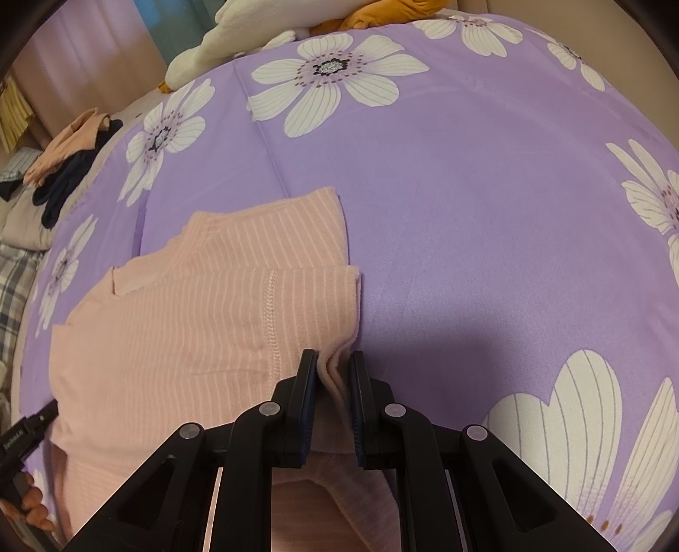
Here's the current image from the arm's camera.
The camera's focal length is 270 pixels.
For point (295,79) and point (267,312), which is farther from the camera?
Point (295,79)
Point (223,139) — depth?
About 25.7 centimetres
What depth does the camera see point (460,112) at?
About 18.7 centimetres
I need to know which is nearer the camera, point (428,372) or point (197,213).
Point (428,372)
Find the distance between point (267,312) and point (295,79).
About 30.5 centimetres
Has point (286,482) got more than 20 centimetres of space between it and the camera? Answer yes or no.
No
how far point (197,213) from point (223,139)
About 12.3 centimetres
